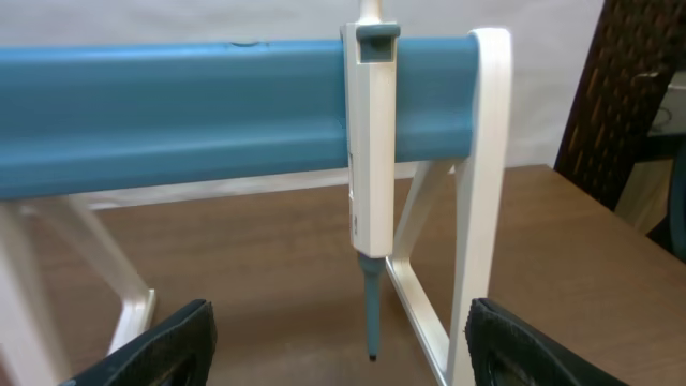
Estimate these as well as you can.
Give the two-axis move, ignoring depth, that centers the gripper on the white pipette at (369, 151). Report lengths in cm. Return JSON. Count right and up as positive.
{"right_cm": 1.3, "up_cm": 0.7}
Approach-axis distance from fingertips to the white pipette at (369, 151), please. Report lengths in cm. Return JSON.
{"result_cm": 11.0}
